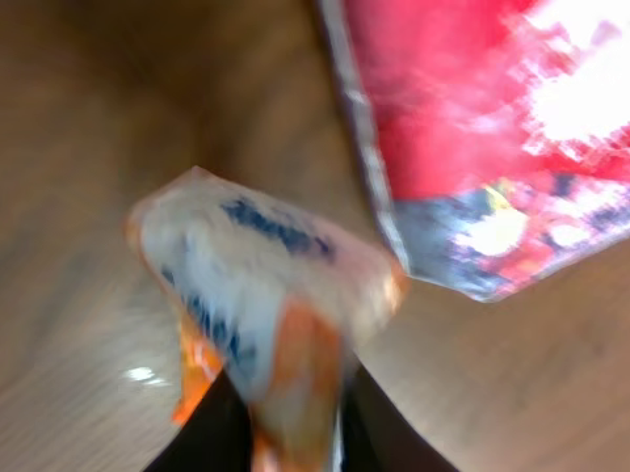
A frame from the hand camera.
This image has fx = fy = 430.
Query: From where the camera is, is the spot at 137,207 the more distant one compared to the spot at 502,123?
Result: Yes.
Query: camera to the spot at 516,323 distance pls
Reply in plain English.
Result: Around 0.219 m.
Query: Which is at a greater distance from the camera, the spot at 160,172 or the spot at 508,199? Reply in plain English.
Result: The spot at 160,172 is the farther one.
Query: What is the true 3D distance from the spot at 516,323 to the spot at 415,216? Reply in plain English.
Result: Best guess: 0.124 m.
